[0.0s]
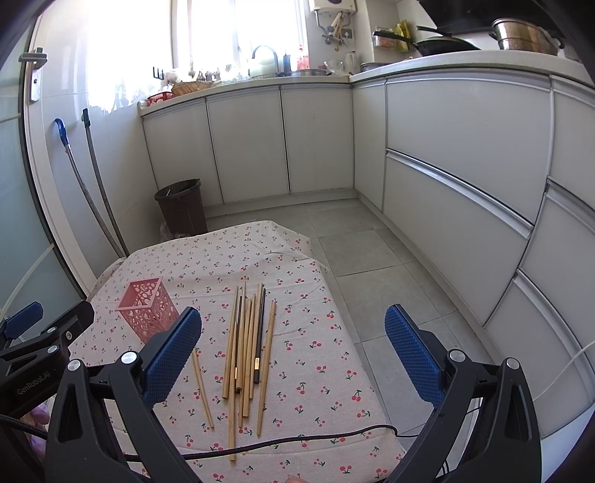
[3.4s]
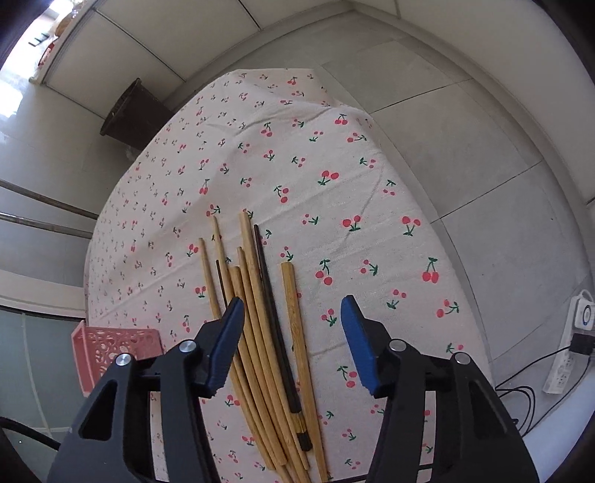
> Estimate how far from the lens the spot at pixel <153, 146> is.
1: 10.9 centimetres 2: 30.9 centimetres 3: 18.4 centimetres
2
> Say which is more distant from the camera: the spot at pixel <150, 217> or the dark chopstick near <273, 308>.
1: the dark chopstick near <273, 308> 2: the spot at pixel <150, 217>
2
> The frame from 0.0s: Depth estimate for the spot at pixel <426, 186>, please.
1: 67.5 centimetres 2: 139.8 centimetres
1
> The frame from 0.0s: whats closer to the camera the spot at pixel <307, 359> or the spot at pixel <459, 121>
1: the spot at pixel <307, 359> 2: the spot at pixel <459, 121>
1
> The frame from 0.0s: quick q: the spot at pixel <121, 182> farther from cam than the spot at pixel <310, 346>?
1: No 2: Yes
2
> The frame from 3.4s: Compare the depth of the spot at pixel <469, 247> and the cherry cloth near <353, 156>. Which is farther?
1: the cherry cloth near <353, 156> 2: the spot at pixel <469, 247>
2
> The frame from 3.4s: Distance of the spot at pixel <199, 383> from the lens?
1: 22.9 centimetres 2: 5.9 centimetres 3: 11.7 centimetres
2
